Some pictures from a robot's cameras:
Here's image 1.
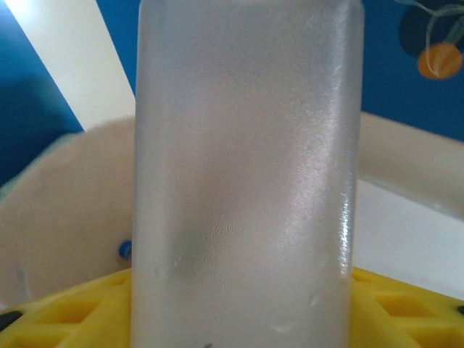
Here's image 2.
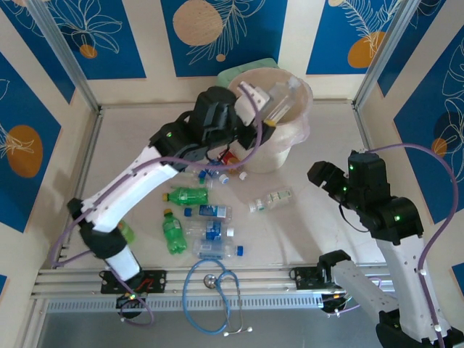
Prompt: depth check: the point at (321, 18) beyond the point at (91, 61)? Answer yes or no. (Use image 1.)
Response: no

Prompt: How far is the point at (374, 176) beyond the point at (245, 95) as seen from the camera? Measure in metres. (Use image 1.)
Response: about 0.603m

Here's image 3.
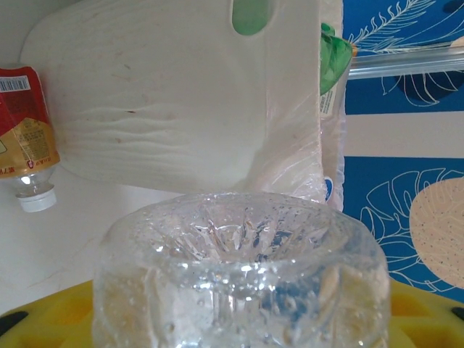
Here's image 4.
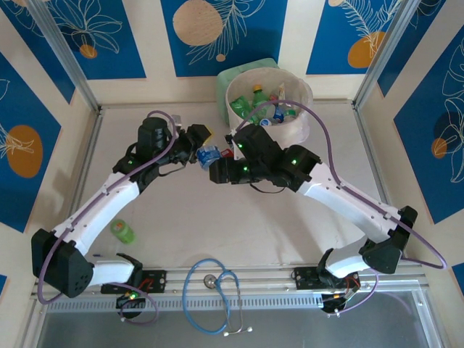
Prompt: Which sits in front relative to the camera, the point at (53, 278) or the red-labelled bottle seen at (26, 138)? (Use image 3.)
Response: the red-labelled bottle seen at (26, 138)

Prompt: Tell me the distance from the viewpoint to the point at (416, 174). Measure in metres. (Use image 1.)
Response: about 0.618m

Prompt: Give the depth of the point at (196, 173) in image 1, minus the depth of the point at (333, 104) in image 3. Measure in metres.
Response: -0.319m

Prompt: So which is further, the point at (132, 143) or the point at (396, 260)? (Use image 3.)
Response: the point at (396, 260)

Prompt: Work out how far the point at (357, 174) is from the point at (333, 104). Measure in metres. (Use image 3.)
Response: about 0.379m

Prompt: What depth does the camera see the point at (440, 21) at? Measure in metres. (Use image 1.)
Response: about 0.435m

